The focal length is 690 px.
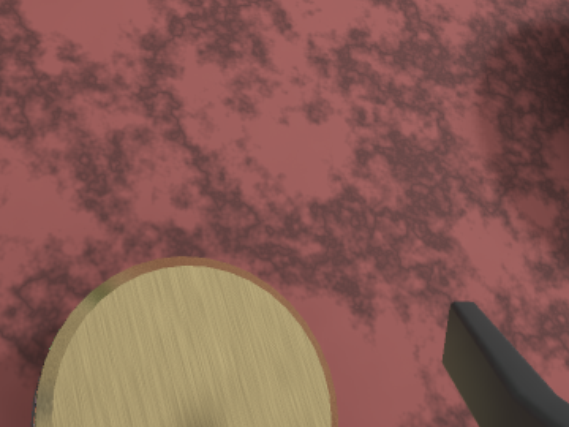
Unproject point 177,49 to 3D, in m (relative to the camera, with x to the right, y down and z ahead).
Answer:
(-0.042, -0.065, 0.269)

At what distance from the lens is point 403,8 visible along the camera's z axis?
0.320m

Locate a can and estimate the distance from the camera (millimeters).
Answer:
[185, 407], 188 millimeters

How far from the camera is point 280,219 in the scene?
259 millimetres

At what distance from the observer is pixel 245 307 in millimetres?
204

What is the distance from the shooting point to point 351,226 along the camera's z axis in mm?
269

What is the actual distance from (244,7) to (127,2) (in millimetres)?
50

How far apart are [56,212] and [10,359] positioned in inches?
1.96

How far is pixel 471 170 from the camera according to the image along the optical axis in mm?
300

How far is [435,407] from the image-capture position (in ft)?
0.837

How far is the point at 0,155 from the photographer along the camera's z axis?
8.96 inches

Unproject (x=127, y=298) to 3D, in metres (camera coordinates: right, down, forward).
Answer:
(-0.044, 0.024, 0.192)

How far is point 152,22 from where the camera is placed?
26.9 centimetres
